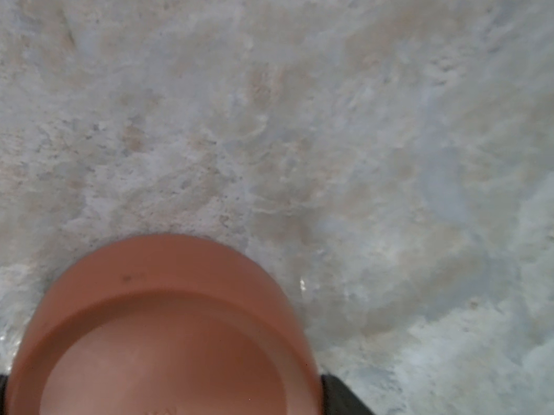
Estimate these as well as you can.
distance camera to the surface at x=171, y=137 ... 85 millimeters
estimated depth of the marble table @ x=180, y=70 ... 81 millimeters
the surface at x=36, y=254 observed depth ... 85 millimeters
camera range to the surface at x=80, y=89 ... 76 millimeters
true distance the marble table @ x=180, y=70 to the surface at x=275, y=39 ... 23 millimeters
